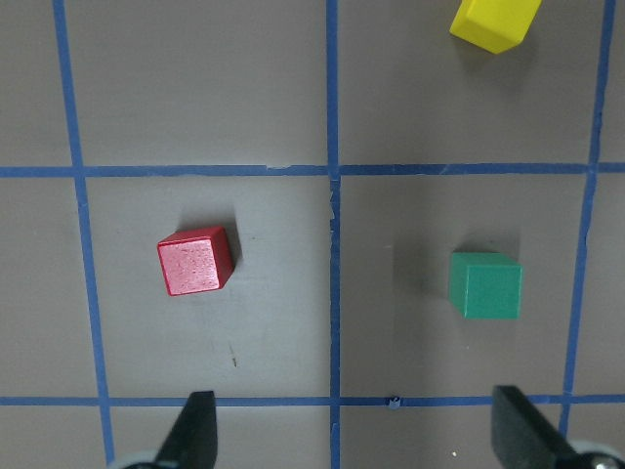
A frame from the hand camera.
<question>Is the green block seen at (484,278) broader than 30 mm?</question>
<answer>yes</answer>
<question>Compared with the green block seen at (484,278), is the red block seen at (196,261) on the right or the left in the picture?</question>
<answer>left</answer>
